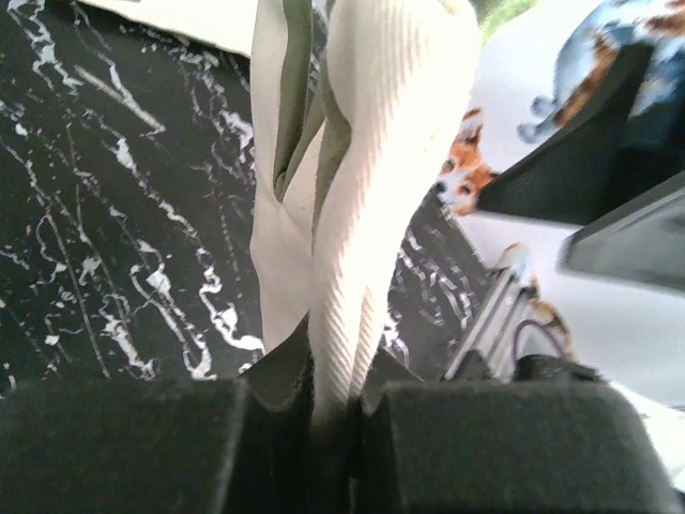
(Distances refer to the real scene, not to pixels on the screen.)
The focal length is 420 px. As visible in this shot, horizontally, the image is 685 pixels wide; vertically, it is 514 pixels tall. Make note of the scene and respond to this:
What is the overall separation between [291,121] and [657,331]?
666 millimetres

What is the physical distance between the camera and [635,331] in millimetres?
608

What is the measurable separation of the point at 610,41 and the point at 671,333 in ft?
1.307

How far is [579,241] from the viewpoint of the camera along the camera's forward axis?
0.469ft

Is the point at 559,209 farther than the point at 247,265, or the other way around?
the point at 247,265

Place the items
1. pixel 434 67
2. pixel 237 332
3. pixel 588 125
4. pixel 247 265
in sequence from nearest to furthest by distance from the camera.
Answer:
pixel 434 67 → pixel 588 125 → pixel 237 332 → pixel 247 265

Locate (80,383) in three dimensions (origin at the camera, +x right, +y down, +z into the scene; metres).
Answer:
(-0.021, 0.010, 0.035)

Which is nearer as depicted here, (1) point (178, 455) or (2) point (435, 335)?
(1) point (178, 455)

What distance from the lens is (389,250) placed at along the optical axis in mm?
77

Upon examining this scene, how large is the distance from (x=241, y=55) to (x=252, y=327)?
0.305m

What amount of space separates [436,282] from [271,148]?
42.7 centimetres

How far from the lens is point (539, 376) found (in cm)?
38.8

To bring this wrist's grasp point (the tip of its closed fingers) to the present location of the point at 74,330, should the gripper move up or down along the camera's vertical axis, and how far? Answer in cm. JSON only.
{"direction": "down", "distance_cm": 2.7}

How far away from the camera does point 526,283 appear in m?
0.679

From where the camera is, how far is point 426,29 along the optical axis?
0.211ft

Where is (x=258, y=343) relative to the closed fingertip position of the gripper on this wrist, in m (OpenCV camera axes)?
(-0.064, 0.051, 0.207)

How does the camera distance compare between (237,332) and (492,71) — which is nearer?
(237,332)

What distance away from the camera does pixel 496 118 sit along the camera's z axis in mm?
597

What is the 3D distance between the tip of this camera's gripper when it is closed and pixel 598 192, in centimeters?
17.5

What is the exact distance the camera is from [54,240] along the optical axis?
0.285 metres

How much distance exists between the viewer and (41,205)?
0.288m

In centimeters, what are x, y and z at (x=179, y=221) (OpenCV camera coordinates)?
(-12.9, -3.3, 34.9)

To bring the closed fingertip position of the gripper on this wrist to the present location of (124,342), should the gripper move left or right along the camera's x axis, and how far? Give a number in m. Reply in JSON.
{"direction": "left", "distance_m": 0.146}

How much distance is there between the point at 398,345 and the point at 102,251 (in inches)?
11.94

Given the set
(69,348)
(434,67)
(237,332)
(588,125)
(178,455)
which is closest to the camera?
(178,455)

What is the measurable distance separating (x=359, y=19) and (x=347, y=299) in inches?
1.84

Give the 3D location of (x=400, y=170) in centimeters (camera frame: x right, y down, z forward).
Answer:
(1.1, -1.5, 7.0)
